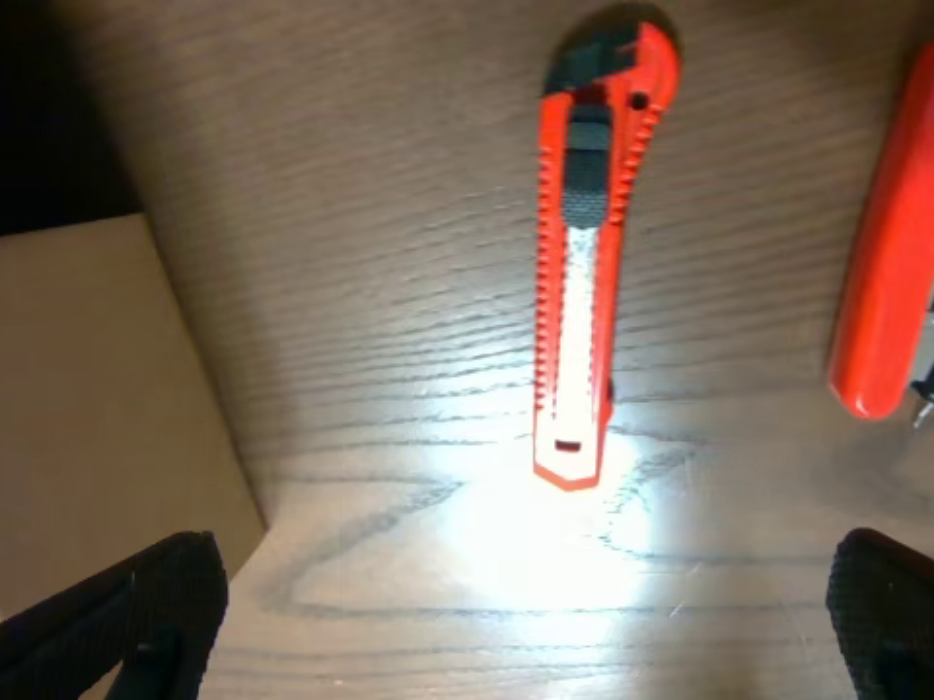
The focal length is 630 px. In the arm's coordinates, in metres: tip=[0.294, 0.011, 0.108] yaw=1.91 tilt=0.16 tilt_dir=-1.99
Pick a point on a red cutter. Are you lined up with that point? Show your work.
Red cutter: at (613, 74)
Spot straight below the gripper: (567, 343)
Error right in the image ≈ 0.012 m
Error up in the image ≈ 0.079 m
Image right, in the arm's axes = (cos(yaw), sin(yaw)) = (cos(1.91), sin(1.91)) = (-0.333, 0.943)
Image up, in the arm's axes = (-sin(yaw), cos(yaw)) = (-0.943, -0.333)
Move = error right * image right + error up * image up = 0.012 * (-0.333, 0.943) + 0.079 * (-0.943, -0.333) = (-0.078, -0.015) m
Target = tip + move = (0.294, 0.011) + (-0.078, -0.015) = (0.216, -0.004) m
Length of the move = sqrt((-0.078)^2 + (-0.015)^2) = 0.079 m
Lined up (within 0.02 m)? 0.079 >= 0.02, so no
